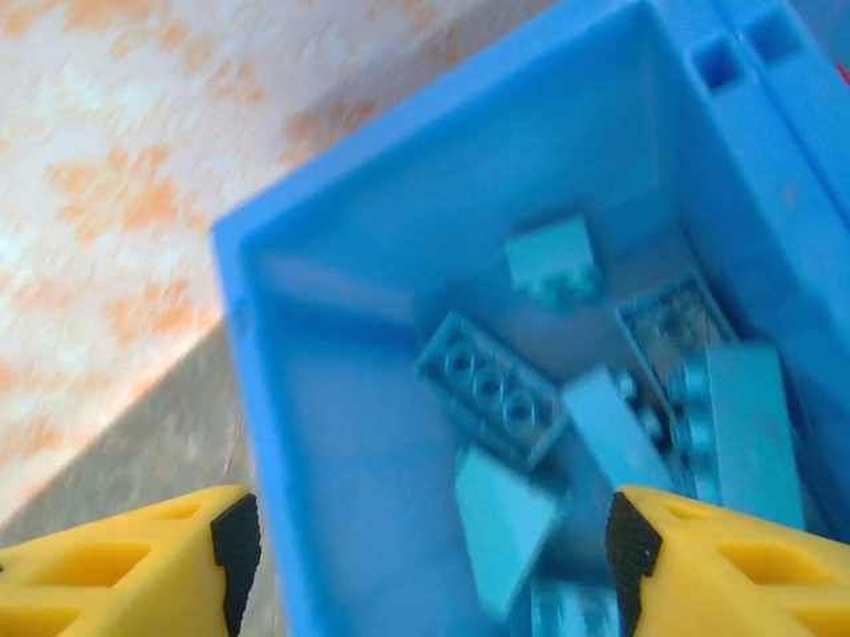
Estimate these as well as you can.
Side to side, the width of the small teal lego at [509, 405] is about 35 millimeters.
The estimated length of the small teal lego at [509, 405] is 64 millimeters.
Measured from the camera, the small teal lego at [509, 405] is 209 millimeters away.
The blue bin at [624, 113] is at a depth of 154 millimeters.
